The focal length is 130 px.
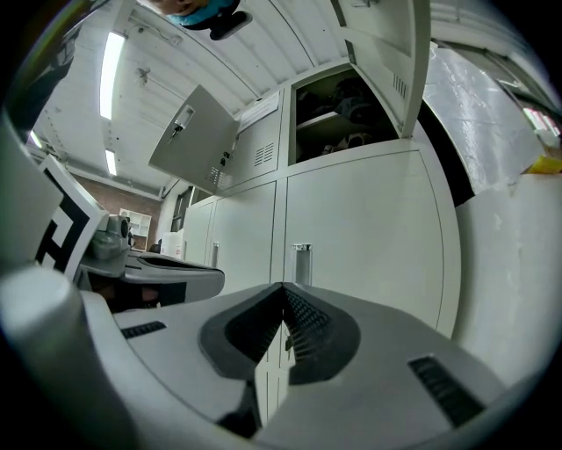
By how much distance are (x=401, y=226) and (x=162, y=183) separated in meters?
5.108

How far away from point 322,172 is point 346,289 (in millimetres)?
210

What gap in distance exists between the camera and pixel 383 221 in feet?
0.566

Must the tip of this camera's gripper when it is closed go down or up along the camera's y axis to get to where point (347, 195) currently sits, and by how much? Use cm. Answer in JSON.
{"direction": "up", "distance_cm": 9.6}

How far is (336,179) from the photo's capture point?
22.6 centimetres

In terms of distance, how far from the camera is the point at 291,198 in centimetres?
27.1

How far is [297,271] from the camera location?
232mm

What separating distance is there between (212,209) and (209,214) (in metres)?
0.024

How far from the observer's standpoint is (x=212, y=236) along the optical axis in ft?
1.346

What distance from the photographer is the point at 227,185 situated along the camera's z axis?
1.398 ft

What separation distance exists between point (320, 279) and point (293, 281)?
0.169ft

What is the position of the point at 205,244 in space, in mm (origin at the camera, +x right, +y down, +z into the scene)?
(-277, 84, 430)

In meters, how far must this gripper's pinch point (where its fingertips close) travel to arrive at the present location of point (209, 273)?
0.069

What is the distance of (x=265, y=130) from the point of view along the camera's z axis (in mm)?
383

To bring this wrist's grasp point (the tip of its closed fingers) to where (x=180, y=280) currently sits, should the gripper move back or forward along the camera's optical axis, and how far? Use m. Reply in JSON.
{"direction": "back", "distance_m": 0.019}

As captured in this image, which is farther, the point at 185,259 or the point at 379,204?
the point at 185,259

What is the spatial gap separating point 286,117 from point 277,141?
0.322 feet

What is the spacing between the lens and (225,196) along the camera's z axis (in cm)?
41.8

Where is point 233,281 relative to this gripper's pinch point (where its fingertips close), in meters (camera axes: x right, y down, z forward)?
(-0.125, 0.104, 0.209)

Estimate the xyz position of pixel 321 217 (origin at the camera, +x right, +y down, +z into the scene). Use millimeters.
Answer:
(66, -6, 228)

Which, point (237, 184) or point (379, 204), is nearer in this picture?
point (379, 204)

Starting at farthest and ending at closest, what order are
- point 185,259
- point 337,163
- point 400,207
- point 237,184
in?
1. point 185,259
2. point 237,184
3. point 337,163
4. point 400,207

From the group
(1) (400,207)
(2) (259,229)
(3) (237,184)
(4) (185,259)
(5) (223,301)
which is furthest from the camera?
(4) (185,259)

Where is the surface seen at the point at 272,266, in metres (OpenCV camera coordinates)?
(-0.023, 0.092, 0.262)

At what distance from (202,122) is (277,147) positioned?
347mm

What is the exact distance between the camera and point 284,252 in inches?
10.01

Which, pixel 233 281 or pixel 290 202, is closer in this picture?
pixel 290 202
